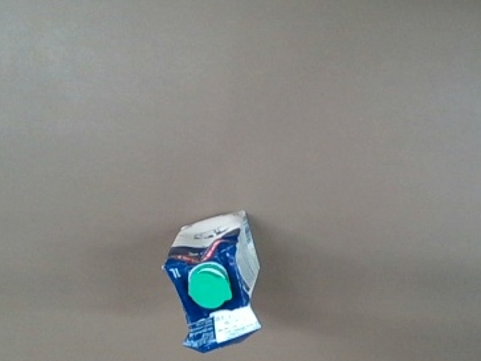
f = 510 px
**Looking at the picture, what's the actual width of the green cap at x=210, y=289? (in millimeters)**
32 millimetres

